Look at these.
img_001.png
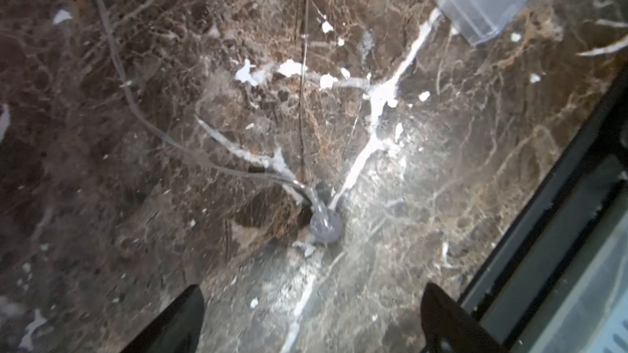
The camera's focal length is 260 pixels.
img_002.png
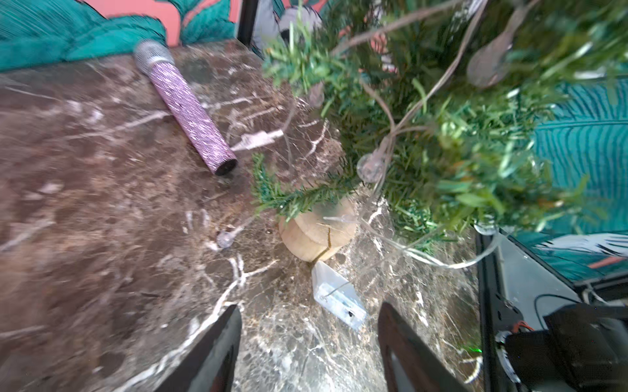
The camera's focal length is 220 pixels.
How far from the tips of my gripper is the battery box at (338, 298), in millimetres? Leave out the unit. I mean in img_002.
143
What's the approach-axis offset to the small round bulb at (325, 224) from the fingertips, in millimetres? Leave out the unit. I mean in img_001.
50
